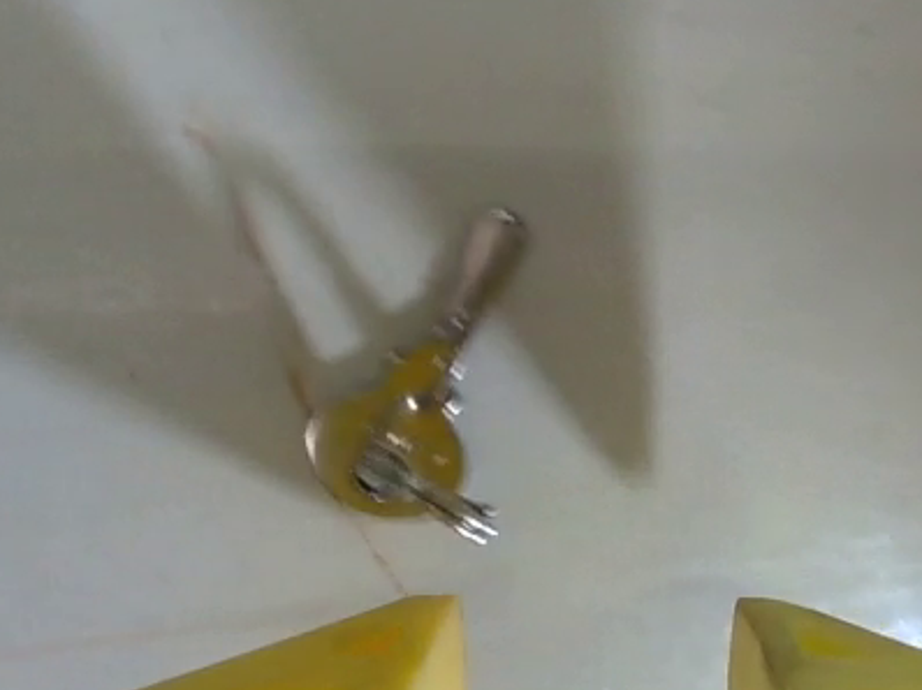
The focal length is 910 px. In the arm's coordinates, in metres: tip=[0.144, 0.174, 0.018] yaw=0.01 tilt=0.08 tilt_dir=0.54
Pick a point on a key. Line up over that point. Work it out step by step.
Key: at (406, 422)
Where the gripper would land: (596, 587)
Gap right in the image ≈ -0.019 m
Gap up in the image ≈ 0.022 m
Image right, in the arm's axes = (cos(yaw), sin(yaw)) = (cos(0.01), sin(0.01)) = (1.000, 0.010)
Image up, in the arm's axes = (-sin(yaw), cos(yaw)) = (-0.010, 1.000)
Move = gap right × image right + gap up × image up = -0.019 × (1.000, 0.010) + 0.022 × (-0.010, 1.000) = (-0.019, 0.022) m
Goal = tip + move = (0.144, 0.174) + (-0.019, 0.022) = (0.125, 0.196) m
Distance to move = √((-0.019)² + 0.022²) = 0.029 m
Already lined up (within 0.02 m)? 0.029 ≥ 0.02, so no
